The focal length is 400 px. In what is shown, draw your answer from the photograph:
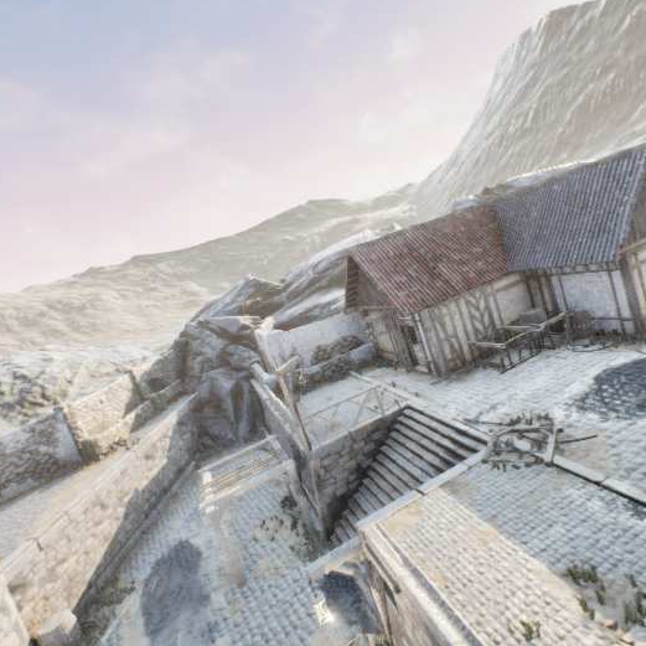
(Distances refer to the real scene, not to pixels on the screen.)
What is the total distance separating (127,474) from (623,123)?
95.8m

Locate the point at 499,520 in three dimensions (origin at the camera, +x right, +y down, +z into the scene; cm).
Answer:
(348, 388, 791)

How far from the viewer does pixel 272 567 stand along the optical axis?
1372cm

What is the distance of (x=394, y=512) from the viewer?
9.15 meters

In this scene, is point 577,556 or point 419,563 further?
point 419,563

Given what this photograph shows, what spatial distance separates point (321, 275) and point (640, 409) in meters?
27.1

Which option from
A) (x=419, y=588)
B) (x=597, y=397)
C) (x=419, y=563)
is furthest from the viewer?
(x=597, y=397)

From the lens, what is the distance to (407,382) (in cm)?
1658

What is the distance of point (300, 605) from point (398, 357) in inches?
411

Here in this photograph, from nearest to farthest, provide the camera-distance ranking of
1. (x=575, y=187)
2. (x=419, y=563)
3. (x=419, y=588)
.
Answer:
(x=419, y=588)
(x=419, y=563)
(x=575, y=187)

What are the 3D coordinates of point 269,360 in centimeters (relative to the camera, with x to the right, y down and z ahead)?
(-315, 218, 2372)

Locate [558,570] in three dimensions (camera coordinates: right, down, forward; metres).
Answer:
(3.81, 4.00, 6.49)

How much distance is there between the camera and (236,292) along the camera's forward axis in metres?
35.8

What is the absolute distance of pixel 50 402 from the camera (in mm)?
26486

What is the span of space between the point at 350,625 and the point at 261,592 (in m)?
3.50

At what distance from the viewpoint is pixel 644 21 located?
252 feet

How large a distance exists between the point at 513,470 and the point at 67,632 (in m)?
14.5

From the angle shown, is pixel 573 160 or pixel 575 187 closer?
pixel 575 187

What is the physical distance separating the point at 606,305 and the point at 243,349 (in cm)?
2143

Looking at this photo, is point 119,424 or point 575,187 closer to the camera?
point 575,187

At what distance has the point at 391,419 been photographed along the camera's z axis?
47.0 feet

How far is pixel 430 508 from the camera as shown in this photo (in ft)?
29.2

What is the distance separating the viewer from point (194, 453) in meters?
24.8
